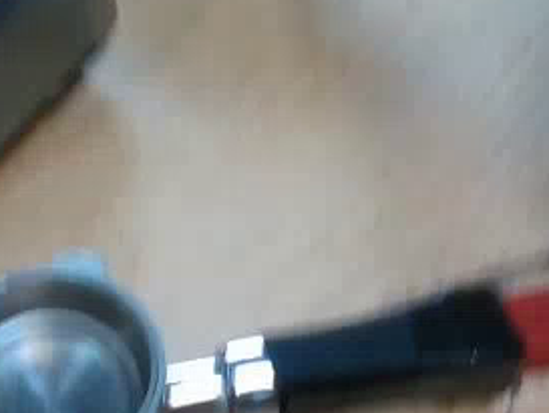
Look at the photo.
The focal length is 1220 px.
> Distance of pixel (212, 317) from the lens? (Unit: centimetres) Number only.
36.2
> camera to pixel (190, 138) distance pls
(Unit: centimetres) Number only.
40.4
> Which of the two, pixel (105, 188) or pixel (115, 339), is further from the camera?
pixel (105, 188)
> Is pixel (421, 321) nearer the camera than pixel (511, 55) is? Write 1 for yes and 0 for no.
1
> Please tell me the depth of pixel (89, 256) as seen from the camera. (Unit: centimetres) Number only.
36.3
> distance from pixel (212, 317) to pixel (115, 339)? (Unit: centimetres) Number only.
5.6
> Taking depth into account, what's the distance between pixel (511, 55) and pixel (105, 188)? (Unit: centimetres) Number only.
16.0
